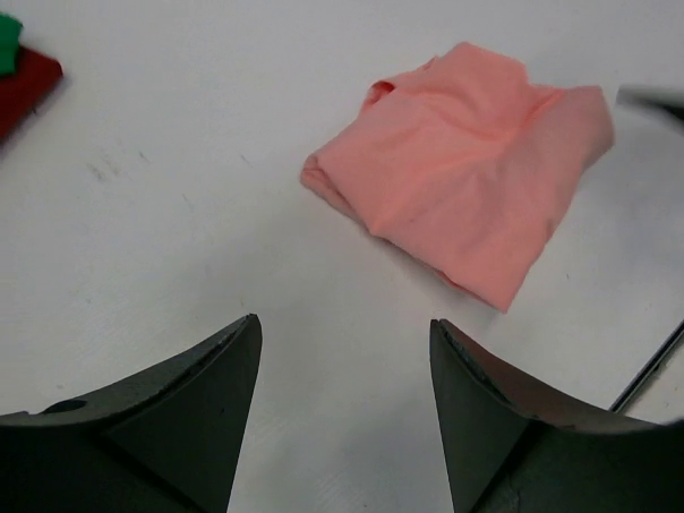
Say whether the arm needs to shift left or right to align with the cloth at pixel (x=459, y=163).

right

how far forward must the claw go to be level with the cloth at pixel (x=459, y=163)
Measure in centimetres.

around 26.5 centimetres

